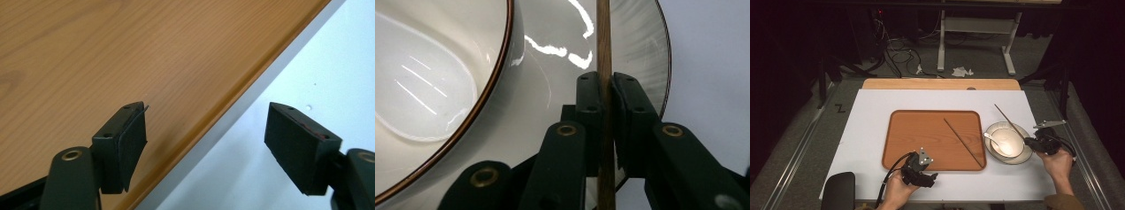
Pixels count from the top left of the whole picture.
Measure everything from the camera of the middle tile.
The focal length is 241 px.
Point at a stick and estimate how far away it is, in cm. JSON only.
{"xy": [604, 34], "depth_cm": 11.3}
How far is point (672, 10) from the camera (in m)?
0.16
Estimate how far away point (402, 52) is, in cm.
10.5
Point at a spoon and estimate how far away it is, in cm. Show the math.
Location: (409, 88)
Edge pixels: (376, 114), (421, 35)
Size in pixels = √((421 - 376)² + (114 - 35)²) = 91 px
Actual size ≈ 3.9 cm
Depth = focal length · actual size / size in pixels = 241 · 3.9 / 91 = 10.3 cm
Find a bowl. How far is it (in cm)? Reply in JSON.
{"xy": [433, 18], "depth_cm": 12.6}
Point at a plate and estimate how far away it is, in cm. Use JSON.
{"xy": [643, 44], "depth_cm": 12.9}
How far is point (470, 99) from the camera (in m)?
0.11
